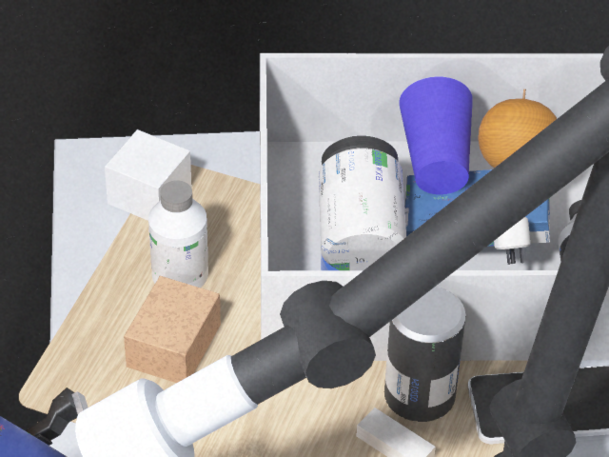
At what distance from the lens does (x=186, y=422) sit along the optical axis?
134.0 cm

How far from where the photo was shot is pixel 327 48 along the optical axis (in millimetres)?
3077

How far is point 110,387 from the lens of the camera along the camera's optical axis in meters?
1.71

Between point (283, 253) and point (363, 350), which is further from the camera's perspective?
point (283, 253)

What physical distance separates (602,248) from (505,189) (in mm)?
123

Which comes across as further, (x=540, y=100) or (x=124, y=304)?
(x=540, y=100)

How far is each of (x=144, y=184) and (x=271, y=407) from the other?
274mm

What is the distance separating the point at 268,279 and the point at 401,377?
14.7 centimetres

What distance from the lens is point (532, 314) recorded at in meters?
1.69

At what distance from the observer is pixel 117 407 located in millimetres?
1344

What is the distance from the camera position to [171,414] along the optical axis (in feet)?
4.40

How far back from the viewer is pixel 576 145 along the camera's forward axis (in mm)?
1278

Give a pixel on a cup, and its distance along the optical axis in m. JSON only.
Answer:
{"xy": [438, 132], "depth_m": 1.777}

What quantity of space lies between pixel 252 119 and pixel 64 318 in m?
1.23

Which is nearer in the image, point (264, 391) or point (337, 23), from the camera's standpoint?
point (264, 391)

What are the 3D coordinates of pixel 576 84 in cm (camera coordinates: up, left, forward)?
(14.7, -27.7, 188.1)

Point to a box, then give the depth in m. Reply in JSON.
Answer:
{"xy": [144, 172], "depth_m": 1.824}

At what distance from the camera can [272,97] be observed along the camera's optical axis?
6.188ft

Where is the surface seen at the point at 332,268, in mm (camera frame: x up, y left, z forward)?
(-39, -27, 1777)
